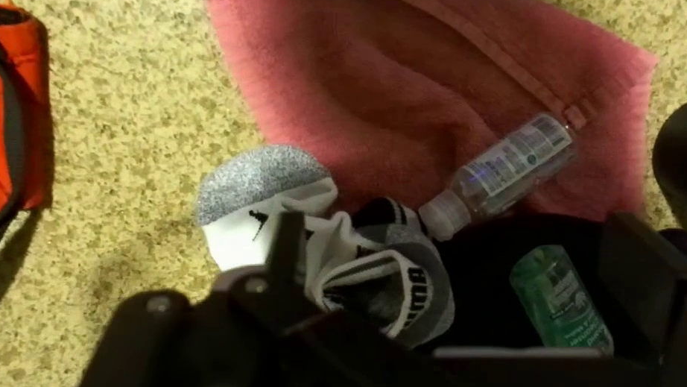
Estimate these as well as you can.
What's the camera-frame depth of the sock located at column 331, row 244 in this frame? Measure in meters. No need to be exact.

It's about 0.31m away.

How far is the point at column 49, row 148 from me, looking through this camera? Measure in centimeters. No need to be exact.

The camera is 32cm from the point at column 49, row 148.

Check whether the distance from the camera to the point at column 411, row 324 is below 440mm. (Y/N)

Y

